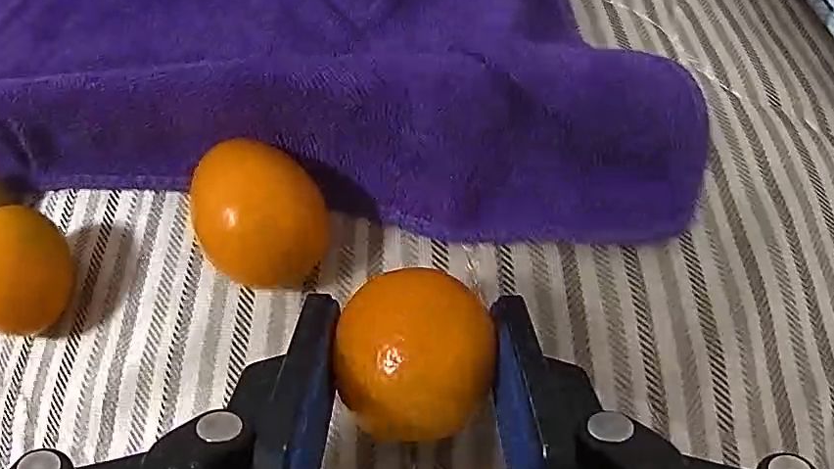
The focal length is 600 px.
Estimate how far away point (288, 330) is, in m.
0.136
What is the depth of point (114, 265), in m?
0.149
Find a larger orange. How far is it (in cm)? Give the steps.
Pixel: (415, 339)
Opposite edges: (333, 354), (495, 354)
Apparent span = 495 - 333 = 162 px
Physical span ~ 2.8 cm
Depth = focal length * physical span / apparent span = 600 * 2.8 / 162 = 10.4 cm
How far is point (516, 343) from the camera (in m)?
0.096
